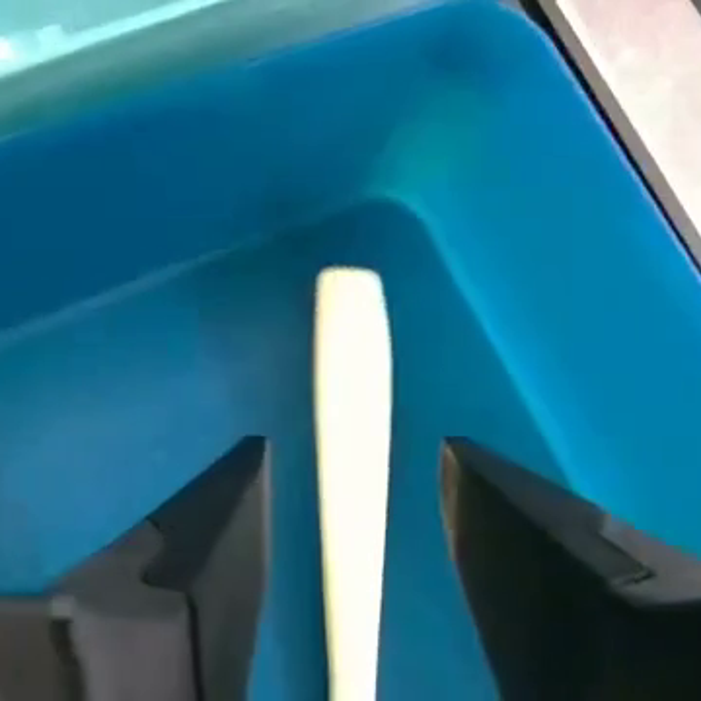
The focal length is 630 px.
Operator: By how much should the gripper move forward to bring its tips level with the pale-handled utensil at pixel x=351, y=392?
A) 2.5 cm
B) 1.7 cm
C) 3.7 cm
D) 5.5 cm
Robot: C)
